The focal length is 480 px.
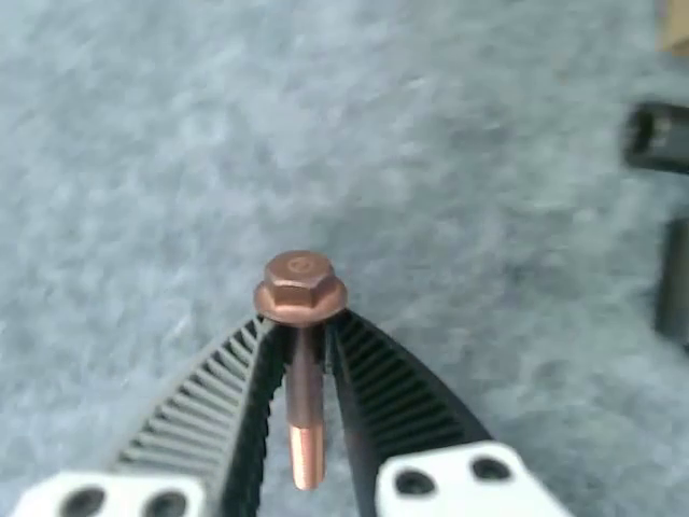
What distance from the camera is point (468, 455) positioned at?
78mm

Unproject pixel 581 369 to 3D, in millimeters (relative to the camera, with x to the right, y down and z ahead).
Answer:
(72, 33, 147)

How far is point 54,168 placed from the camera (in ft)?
0.492

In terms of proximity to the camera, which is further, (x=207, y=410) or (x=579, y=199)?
(x=579, y=199)

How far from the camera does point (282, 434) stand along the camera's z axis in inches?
5.76

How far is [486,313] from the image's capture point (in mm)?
148

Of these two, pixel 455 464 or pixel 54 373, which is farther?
pixel 54 373

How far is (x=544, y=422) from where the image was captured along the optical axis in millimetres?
148

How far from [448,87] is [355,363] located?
0.090 metres

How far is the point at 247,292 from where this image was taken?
0.489ft

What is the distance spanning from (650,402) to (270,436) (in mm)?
115

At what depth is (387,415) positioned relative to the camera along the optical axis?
9.2 centimetres

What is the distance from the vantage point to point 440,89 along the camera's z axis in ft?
0.482

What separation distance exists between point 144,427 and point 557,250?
0.121 m

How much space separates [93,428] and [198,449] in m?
0.090

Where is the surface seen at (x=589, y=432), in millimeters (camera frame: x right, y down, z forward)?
(75, 52, 148)

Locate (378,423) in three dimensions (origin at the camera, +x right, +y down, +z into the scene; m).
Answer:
(0.007, 0.030, 0.090)

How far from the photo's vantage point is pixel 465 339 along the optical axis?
0.148m

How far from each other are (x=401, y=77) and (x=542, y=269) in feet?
0.237

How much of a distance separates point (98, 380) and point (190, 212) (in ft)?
0.197
